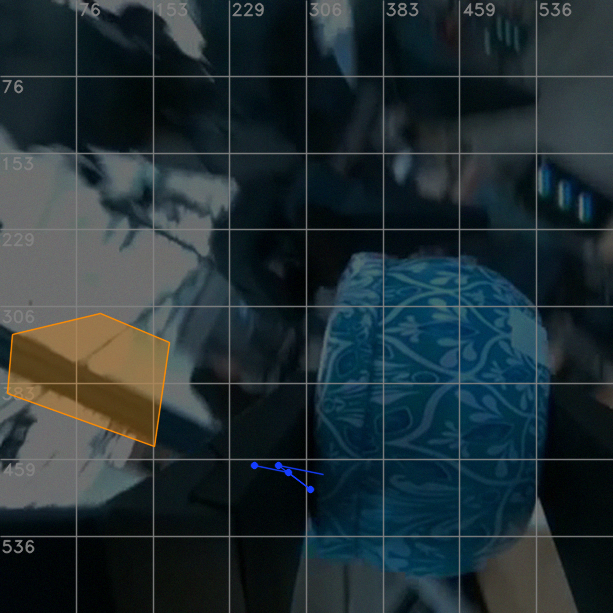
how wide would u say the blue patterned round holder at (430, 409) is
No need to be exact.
approximately 0.04 m
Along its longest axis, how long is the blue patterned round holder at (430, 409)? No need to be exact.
approximately 0.06 m
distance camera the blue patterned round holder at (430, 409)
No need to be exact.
approximately 0.08 m
